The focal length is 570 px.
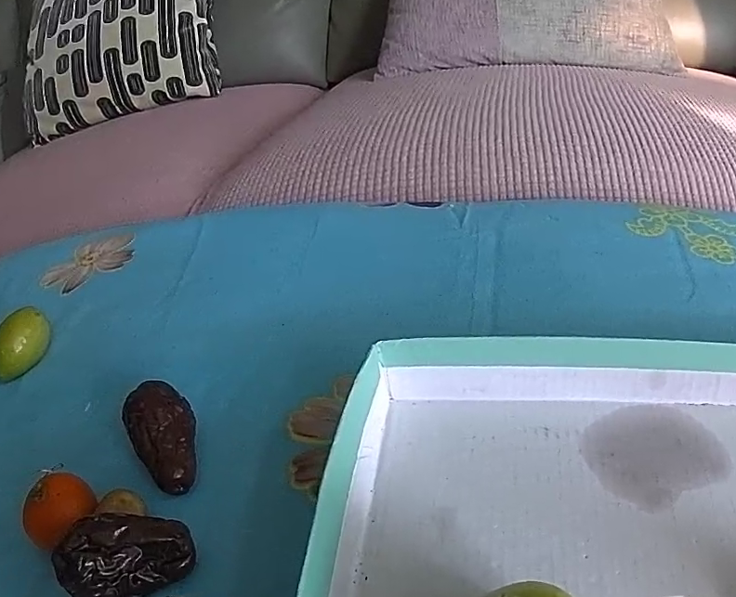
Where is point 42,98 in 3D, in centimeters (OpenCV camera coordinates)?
(-56.3, -38.6, 84.5)

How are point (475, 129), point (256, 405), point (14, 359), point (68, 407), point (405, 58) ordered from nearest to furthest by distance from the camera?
point (256, 405)
point (68, 407)
point (14, 359)
point (475, 129)
point (405, 58)

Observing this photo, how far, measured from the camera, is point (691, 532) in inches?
6.39

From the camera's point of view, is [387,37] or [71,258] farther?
[387,37]

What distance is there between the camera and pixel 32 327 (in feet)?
1.080

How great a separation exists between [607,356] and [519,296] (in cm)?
8.5

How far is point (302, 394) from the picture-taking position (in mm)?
259

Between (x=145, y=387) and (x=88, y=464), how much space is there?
5.3cm

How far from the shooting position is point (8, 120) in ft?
3.629

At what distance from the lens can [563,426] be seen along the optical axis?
0.211 metres

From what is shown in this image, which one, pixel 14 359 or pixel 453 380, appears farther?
pixel 14 359

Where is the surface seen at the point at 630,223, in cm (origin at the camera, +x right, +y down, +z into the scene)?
(16.6, -5.6, 34.0)

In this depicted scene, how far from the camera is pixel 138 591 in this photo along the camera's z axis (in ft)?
0.573

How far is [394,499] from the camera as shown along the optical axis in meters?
0.197

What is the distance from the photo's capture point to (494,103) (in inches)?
21.49

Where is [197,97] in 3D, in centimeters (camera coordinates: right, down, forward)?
(-27.0, -33.2, 84.7)

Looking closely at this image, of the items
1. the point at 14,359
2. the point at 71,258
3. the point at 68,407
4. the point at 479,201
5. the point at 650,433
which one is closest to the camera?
the point at 650,433

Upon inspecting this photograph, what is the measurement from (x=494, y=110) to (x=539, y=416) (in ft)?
1.293

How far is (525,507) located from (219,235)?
0.979 ft

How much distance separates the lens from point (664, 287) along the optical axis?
11.06 inches

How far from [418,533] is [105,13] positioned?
3.215 feet

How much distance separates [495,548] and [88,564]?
0.143 metres
